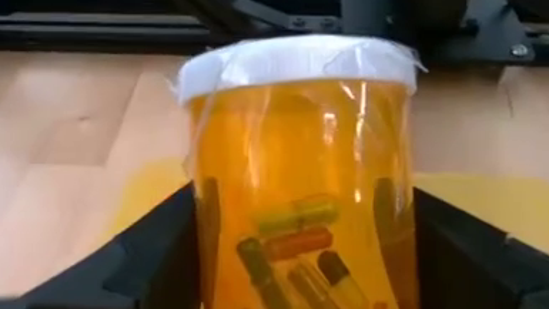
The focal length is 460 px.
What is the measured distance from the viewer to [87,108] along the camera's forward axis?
1.016 feet

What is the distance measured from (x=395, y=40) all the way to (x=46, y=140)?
240mm

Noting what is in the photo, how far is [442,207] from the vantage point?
9.1 cm

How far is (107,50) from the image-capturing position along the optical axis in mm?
346

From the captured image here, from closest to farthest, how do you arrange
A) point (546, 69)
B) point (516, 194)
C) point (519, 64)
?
point (516, 194) < point (519, 64) < point (546, 69)

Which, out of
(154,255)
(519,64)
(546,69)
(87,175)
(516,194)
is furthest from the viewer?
(546,69)

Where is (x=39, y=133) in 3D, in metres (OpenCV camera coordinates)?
(-0.153, -0.014, 0.295)

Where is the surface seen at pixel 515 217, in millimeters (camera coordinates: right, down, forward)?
(91, 23, 180)

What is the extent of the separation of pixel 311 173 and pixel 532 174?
0.796 ft

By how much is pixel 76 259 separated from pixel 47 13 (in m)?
0.225

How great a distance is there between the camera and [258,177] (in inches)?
3.08

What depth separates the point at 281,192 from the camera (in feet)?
0.254

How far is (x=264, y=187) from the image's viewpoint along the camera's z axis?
78mm

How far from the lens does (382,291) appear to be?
0.079m

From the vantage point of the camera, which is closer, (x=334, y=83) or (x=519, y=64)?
(x=334, y=83)

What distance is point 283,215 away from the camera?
7.7 centimetres

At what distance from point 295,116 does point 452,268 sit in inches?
1.38

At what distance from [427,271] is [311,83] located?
40 mm

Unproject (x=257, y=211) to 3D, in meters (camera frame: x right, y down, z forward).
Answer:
(-0.003, 0.009, 0.078)

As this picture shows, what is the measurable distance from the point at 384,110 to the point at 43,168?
0.253 meters

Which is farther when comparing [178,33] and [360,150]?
[178,33]

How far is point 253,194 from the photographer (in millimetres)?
78

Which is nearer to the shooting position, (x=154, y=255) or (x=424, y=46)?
(x=154, y=255)
